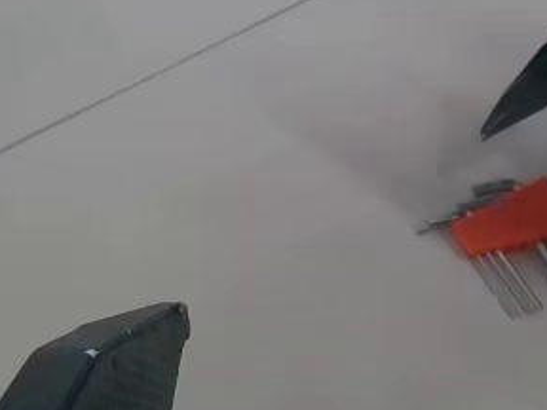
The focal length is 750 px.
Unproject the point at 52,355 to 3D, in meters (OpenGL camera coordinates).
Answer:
(-0.022, -0.016, -0.080)

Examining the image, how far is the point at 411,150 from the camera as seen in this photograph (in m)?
0.31

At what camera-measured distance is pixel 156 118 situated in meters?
0.32

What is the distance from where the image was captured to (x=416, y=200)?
0.945 feet

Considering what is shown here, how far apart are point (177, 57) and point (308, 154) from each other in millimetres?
89

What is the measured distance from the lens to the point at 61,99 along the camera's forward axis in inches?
13.03

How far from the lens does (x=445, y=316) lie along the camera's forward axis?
9.78 inches

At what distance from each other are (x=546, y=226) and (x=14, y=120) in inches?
8.46

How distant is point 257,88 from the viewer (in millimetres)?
338

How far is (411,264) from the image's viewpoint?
0.27 meters

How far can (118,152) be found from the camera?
0.31m

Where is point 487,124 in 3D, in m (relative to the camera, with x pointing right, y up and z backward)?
(0.088, 0.033, -0.304)

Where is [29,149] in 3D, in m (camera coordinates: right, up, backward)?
(-0.093, 0.021, -0.307)

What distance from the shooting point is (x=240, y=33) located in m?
0.37
